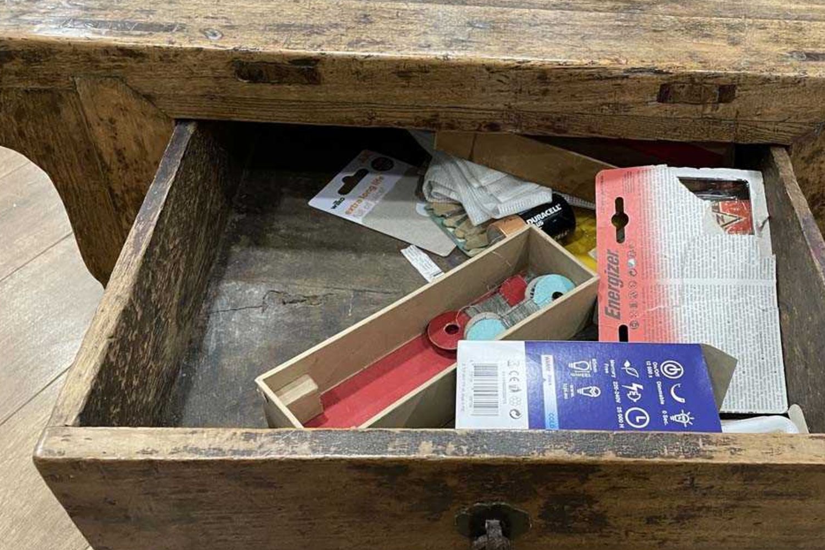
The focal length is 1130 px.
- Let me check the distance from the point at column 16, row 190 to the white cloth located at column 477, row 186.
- 446 mm
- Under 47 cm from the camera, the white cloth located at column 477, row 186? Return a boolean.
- False
